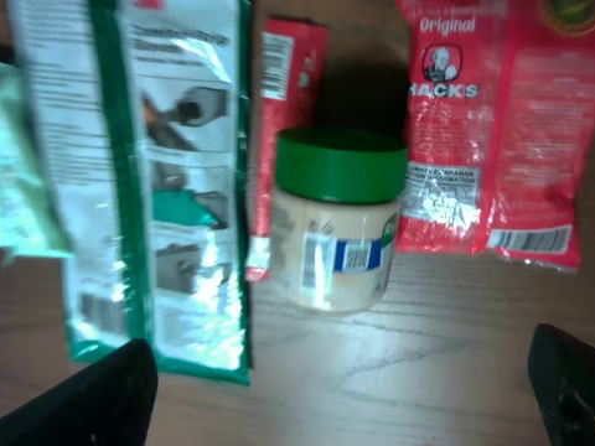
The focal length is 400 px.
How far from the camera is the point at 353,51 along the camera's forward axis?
21.3cm

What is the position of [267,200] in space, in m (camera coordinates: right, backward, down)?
(-0.018, -0.244, -0.014)

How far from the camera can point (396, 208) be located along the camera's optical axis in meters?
0.19

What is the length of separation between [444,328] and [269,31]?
0.21 metres

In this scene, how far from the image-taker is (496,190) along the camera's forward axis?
0.623ft

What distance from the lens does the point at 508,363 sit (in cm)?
26.2

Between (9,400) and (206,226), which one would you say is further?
(9,400)

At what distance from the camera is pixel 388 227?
18.8 cm

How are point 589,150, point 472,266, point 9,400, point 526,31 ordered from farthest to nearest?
point 9,400
point 472,266
point 589,150
point 526,31

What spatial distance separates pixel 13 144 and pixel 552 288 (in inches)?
13.14

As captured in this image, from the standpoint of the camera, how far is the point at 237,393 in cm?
31.8

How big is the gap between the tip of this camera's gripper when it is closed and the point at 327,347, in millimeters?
199

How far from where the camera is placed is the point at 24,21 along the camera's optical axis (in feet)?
0.77

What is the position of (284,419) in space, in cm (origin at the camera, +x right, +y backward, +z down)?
(-1.0, -31.9, 15.5)

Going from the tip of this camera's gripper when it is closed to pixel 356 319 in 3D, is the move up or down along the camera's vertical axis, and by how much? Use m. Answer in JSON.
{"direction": "down", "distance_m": 0.031}

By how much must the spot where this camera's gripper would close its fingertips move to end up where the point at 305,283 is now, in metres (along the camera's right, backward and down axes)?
(-0.004, -0.099, -0.006)

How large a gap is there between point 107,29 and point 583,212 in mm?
281

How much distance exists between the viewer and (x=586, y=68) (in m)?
0.17

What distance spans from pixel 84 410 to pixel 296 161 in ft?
0.41

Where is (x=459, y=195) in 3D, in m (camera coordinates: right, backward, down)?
(0.081, -0.196, -0.014)

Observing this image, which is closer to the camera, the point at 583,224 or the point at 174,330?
the point at 583,224

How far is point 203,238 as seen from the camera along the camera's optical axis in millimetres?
253

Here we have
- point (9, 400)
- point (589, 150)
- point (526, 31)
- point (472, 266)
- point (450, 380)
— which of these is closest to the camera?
point (526, 31)

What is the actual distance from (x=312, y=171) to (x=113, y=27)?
137 millimetres

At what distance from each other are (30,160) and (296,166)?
0.18m

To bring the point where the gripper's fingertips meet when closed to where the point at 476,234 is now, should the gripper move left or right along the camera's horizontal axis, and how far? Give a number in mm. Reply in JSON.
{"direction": "right", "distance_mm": 85}
